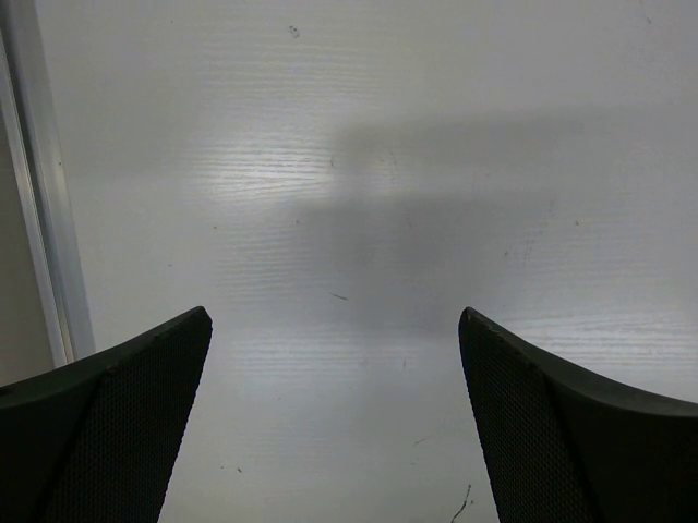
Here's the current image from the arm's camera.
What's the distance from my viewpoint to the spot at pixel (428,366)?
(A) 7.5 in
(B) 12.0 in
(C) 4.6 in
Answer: (B)
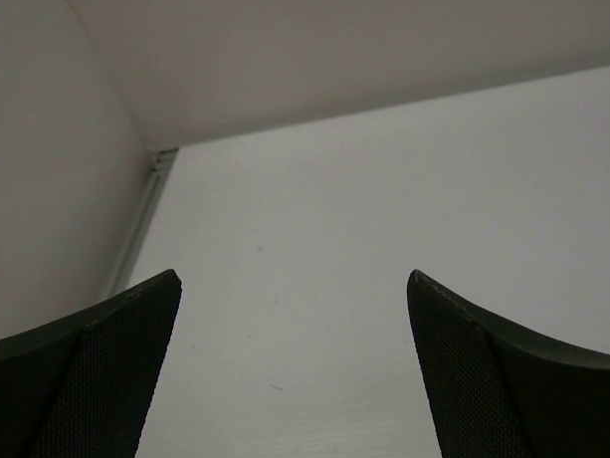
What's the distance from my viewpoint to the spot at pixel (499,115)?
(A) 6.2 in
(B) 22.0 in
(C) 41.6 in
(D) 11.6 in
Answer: (B)
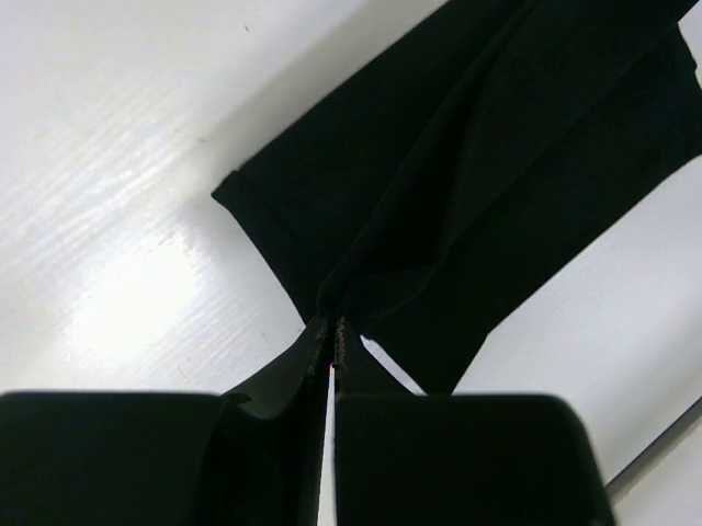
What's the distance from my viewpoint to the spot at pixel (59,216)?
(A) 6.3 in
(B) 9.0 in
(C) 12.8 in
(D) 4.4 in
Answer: (B)
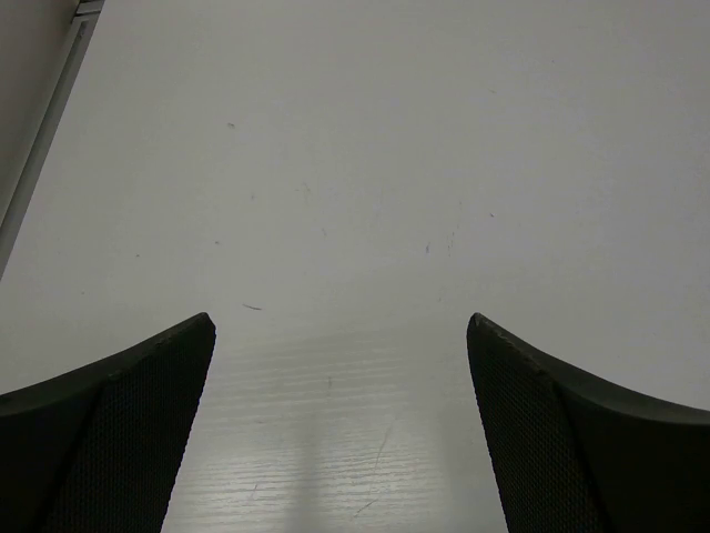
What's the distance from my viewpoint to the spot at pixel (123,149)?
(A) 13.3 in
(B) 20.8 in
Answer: (A)
